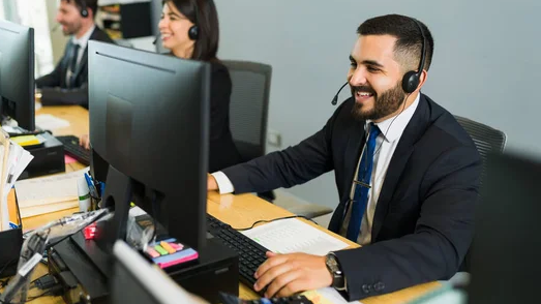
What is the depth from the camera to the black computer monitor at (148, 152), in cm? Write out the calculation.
Opposite edges: (173, 56), (169, 235)
Actual size across the line of sight ~ 31.5 cm
Size in the image = sqrt((173 - 169)**2 + (235 - 56)**2) = 179 px
Focal length ~ 560 px
Depth = focal length * actual size / size in the image = 560 * 31.5 / 179 = 98.5 cm
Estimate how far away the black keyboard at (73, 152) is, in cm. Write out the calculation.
Opposite edges: (56, 137), (90, 157)
Actual size across the line of sight ~ 14.8 cm
Size in the image = sqrt((90 - 56)**2 + (157 - 137)**2) = 39 px
Depth = focal length * actual size / size in the image = 560 * 14.8 / 39 = 212.5 cm
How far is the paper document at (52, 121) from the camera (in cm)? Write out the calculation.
Opposite edges: (35, 120), (69, 125)
Actual size across the line of sight ~ 15.8 cm
Size in the image = sqrt((69 - 35)**2 + (125 - 120)**2) = 34 px
Depth = focal length * actual size / size in the image = 560 * 15.8 / 34 = 260.2 cm
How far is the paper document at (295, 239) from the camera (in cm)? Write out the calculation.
Opposite edges: (243, 234), (342, 240)
Actual size across the line of sight ~ 24.2 cm
Size in the image = sqrt((342 - 243)**2 + (240 - 234)**2) = 99 px
Depth = focal length * actual size / size in the image = 560 * 24.2 / 99 = 136.9 cm
